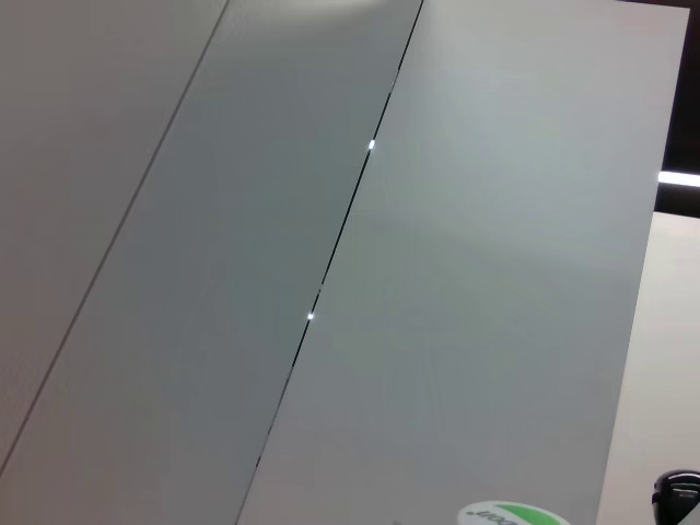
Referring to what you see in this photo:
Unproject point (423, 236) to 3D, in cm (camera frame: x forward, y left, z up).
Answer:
(92.6, -11.3, 4.0)

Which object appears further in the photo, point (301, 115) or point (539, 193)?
point (539, 193)

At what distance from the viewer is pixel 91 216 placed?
51.4cm

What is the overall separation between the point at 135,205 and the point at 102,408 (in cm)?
17.3

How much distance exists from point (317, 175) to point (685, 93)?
9.128 ft

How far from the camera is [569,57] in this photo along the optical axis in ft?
3.258

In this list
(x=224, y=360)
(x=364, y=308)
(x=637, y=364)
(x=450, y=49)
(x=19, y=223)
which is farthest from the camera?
(x=637, y=364)

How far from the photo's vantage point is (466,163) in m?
0.959

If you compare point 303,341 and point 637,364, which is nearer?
point 303,341

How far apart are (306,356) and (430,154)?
0.345 meters

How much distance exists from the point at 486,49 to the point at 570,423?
57.6cm

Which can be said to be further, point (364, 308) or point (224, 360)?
point (364, 308)

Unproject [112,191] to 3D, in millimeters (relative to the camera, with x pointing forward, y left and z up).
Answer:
(531, 183, 58)

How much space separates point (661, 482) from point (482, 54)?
4.992 feet

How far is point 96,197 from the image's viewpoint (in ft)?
1.696

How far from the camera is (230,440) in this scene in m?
0.777

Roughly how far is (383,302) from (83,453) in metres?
0.450

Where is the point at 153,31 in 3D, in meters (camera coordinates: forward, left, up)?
(0.548, 0.154, 0.191)

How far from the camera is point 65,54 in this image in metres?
0.469

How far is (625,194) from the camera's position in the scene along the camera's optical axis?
889 mm

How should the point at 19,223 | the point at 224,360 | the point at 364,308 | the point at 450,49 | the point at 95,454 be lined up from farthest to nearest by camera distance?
the point at 450,49 > the point at 364,308 > the point at 224,360 > the point at 95,454 > the point at 19,223

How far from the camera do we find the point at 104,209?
0.526 metres

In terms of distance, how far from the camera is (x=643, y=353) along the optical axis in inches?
101.73
